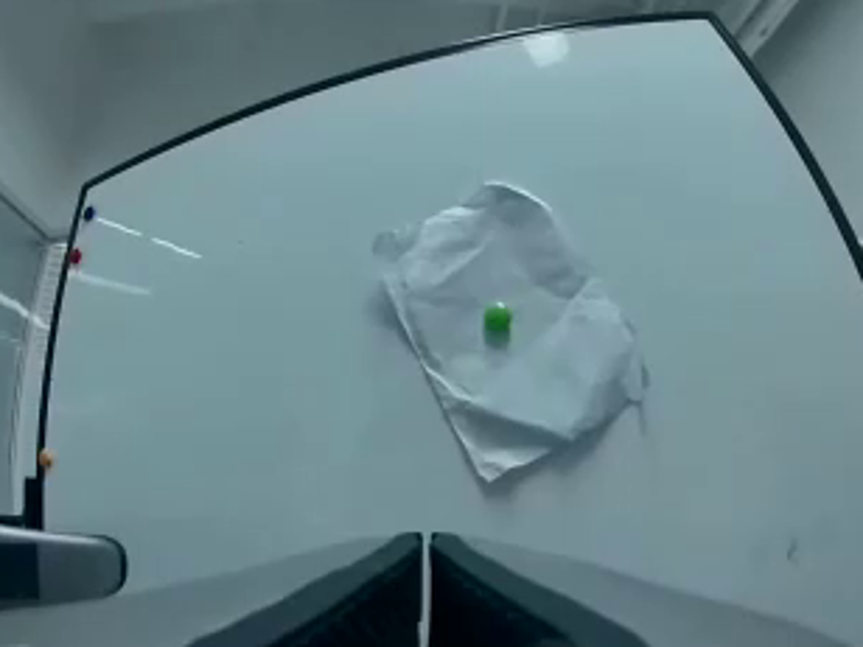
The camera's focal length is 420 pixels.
**Question:** What's the actual width across the paper @ 539,387?
**Answer:** About 0.206 m across.

**Question:** Depth to the paper @ 539,387, please.
**Answer:** Roughly 0.412 m.

